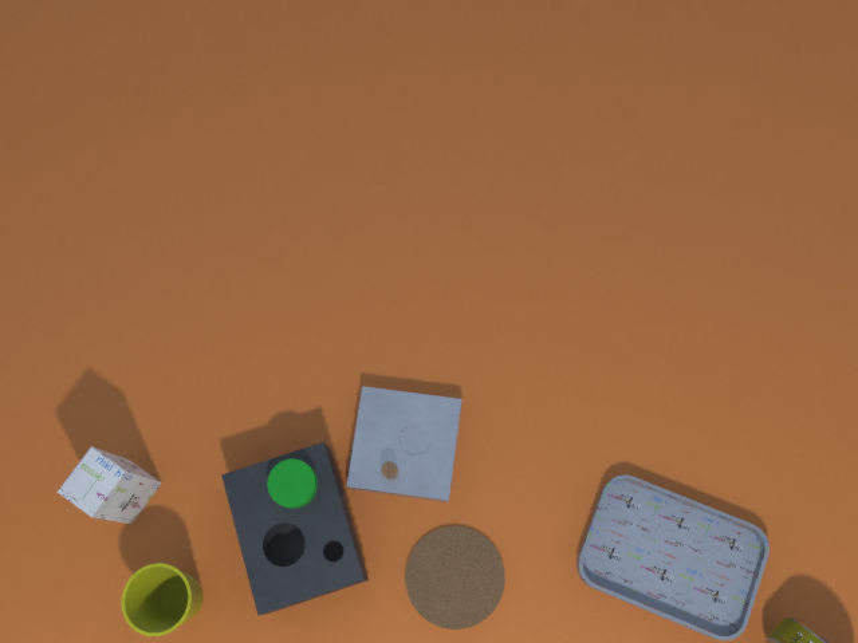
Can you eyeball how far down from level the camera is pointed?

~74°

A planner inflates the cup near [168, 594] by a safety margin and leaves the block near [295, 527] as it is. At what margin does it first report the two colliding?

~5.1 cm

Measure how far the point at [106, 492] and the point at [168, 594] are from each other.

~14.6 cm

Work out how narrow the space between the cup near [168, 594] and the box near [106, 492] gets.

~6.0 cm

